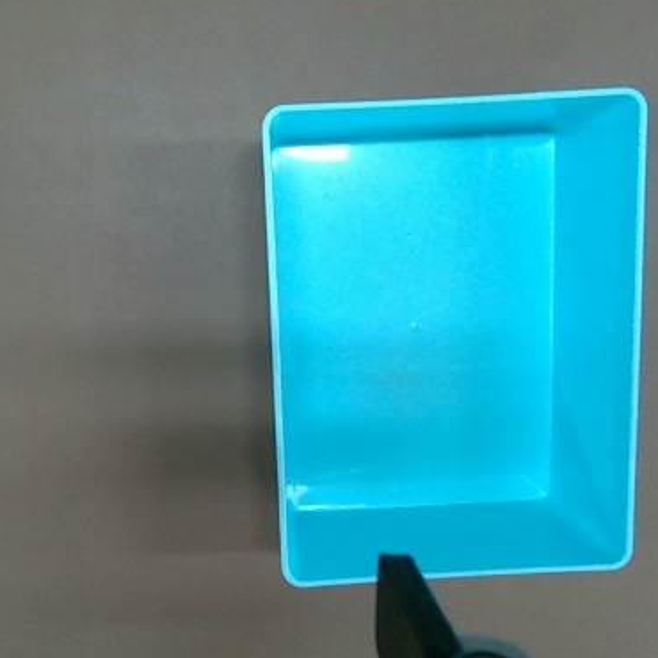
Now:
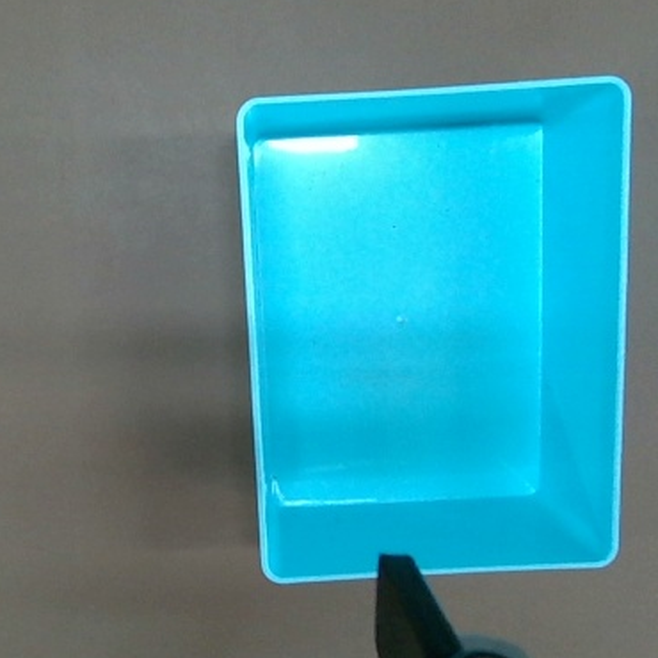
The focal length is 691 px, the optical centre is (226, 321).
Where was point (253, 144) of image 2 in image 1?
[273, 151]
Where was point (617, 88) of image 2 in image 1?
[633, 99]
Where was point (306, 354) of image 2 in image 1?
[322, 360]
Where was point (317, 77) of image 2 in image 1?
[335, 86]
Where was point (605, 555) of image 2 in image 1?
[618, 558]
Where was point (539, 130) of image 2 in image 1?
[551, 140]
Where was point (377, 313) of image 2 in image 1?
[393, 319]
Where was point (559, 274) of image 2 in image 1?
[571, 281]
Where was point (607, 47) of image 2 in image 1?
[617, 59]
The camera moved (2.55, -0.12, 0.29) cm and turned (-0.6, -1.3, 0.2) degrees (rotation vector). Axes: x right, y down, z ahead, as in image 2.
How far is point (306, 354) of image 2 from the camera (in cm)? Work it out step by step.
Same point in image 1: (322, 360)
Lens distortion: small
With the camera's turn undone = (322, 360) rotated by (0.6, 1.3, -0.2) degrees = (338, 353)
Parallax in x = 338 - 306 = 32 px
Pixels from centre = 338 - 226 = 112 px
Depth = (focal length × move right - pixels from centre × move ahead) / parallax = (691 × 2.55 - 112 × 0.29) / 32 = (1762.05 - 32.48) / 32 = 1729.57 / 32 = 54.0 cm
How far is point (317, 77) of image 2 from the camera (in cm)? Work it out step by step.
Same point in image 1: (335, 86)
Lens distortion: small
With the camera's turn undone = (335, 86) rotated by (0.6, 1.3, -0.2) degrees = (351, 77)
Parallax in x = 351 - 317 = 34 px
Pixels from centre = 351 - 226 = 125 px
Depth = (focal length × move right - pixels from centre × move ahead) / parallax = (691 × 2.55 - 125 × 0.29) / 34 = (1762.05 - 36.25) / 34 = 1725.8 / 34 = 50.8 cm
